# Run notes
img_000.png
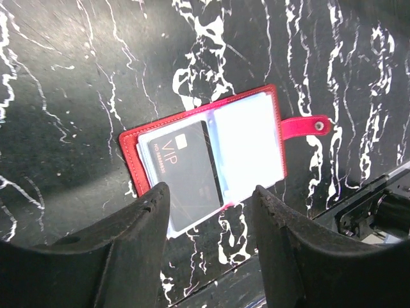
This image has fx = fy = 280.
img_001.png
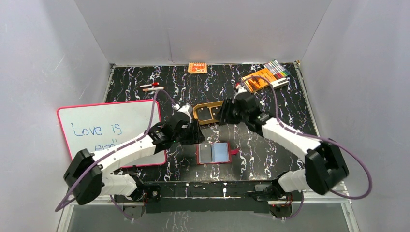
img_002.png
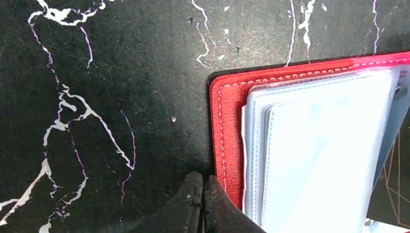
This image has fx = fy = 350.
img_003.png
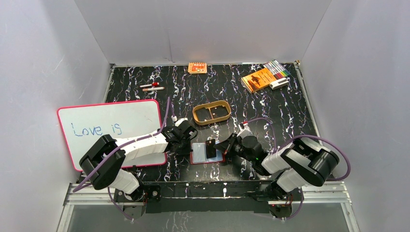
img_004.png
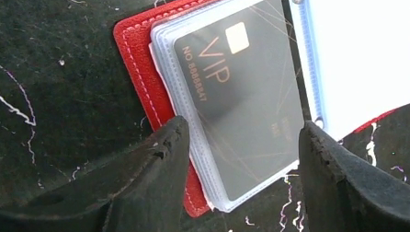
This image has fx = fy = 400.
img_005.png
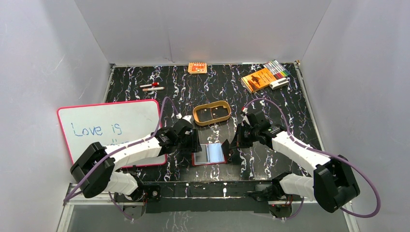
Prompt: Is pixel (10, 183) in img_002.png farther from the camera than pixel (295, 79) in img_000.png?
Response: No

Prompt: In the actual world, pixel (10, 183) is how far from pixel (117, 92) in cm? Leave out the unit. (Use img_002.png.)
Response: 5.5

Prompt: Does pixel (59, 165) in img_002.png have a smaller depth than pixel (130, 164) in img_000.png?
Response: Yes

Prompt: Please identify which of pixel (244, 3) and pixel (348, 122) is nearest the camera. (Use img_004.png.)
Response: pixel (244, 3)

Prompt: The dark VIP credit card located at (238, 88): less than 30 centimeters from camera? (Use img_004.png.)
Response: Yes

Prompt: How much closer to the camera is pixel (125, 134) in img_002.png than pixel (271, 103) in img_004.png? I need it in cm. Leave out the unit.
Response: 4.6

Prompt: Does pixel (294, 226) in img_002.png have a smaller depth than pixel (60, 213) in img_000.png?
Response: Yes

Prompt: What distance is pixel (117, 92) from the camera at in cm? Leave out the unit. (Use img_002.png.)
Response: 12.6

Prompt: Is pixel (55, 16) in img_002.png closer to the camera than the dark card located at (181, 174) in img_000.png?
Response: Yes

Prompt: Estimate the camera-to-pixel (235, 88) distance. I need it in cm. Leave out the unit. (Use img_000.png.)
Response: 25.7

